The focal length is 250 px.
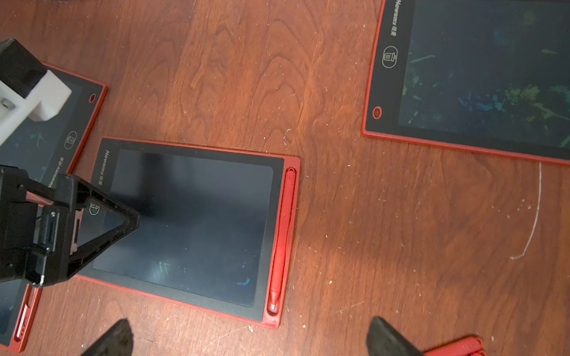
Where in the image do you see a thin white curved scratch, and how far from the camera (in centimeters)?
(535,219), 22.0 centimeters

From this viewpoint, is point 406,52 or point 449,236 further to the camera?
point 406,52

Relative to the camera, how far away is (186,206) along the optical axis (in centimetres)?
23.3

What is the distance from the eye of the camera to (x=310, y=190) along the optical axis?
9.17 inches

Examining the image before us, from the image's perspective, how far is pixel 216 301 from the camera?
0.701 feet

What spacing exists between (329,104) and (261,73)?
0.07 meters

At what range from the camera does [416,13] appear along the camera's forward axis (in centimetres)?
26.3

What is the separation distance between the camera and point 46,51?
0.934 ft

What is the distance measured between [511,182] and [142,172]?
32.7cm

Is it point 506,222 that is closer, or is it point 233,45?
point 506,222

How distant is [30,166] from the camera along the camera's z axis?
9.89 inches

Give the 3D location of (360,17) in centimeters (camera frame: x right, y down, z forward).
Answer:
(7.1, -14.6, 26.6)

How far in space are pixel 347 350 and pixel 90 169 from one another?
0.30m

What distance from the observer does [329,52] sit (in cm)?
26.0

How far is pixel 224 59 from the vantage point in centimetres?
26.6

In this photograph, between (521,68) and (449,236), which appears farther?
(521,68)

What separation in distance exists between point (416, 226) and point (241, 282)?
0.507 feet

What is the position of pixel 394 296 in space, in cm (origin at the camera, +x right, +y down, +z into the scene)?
(8.7, 8.9, 21.2)
